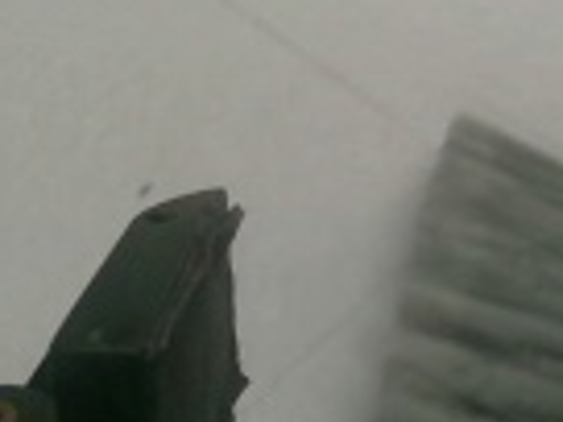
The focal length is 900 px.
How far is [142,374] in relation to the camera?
7.3 centimetres

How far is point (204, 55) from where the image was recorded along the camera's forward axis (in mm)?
206

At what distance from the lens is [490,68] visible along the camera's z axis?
19.4 centimetres

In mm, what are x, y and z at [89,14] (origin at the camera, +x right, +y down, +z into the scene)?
(-45, -47, 219)

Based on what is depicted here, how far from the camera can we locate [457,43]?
0.653ft

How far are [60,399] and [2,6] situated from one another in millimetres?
171

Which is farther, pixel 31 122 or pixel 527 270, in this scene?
pixel 31 122

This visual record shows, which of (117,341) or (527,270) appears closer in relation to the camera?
(117,341)

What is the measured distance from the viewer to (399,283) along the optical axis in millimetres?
165

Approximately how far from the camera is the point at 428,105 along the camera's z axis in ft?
0.623

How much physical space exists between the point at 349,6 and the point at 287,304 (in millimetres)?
80

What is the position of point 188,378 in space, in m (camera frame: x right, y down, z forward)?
(-0.008, 0.015, 0.081)

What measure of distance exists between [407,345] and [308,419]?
0.072 ft

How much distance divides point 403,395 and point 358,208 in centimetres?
4.0

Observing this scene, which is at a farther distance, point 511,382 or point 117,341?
point 511,382

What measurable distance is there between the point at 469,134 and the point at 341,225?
0.112 feet

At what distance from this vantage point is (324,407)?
153 millimetres

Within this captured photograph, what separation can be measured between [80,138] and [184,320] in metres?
0.123

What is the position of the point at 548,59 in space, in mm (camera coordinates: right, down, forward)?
(59, -33, 193)

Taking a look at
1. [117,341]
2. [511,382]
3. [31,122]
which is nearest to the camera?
[117,341]

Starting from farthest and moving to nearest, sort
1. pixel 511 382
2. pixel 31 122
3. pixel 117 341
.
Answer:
pixel 31 122, pixel 511 382, pixel 117 341

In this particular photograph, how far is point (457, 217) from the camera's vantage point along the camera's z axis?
0.564 ft

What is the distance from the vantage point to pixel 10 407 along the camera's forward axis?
72mm
